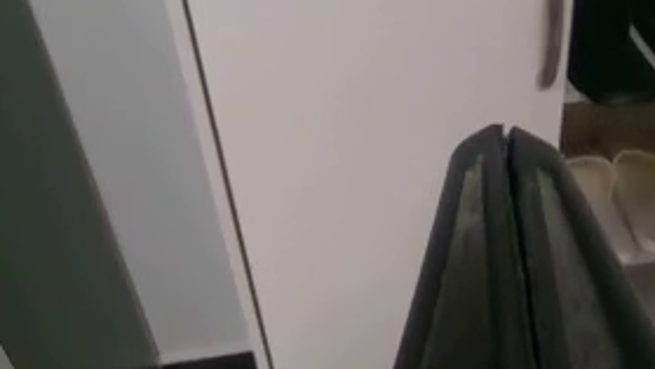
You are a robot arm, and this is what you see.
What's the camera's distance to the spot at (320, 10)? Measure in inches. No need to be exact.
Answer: 19 in
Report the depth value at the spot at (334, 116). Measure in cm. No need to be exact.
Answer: 52 cm
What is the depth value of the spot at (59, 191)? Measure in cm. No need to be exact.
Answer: 77 cm
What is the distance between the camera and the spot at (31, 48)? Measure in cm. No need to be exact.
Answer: 74 cm
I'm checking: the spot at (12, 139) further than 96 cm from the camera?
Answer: no
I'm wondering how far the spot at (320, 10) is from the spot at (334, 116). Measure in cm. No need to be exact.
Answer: 8 cm
